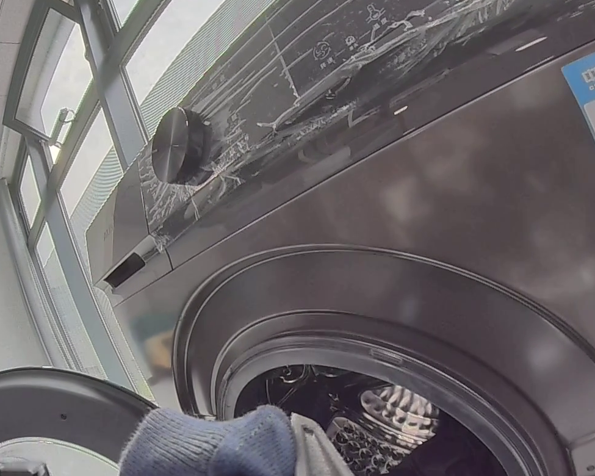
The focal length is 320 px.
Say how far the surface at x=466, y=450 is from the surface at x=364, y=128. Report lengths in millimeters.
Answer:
380
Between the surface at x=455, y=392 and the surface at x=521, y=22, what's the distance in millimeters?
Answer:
196
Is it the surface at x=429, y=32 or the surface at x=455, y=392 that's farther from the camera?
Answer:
surface at x=455, y=392
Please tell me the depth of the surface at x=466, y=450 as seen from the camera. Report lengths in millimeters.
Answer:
306
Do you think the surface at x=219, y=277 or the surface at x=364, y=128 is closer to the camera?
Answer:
surface at x=364, y=128
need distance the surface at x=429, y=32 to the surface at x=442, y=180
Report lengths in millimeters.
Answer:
70
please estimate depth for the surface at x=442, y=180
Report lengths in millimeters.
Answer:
146
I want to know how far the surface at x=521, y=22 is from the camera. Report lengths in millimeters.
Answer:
107
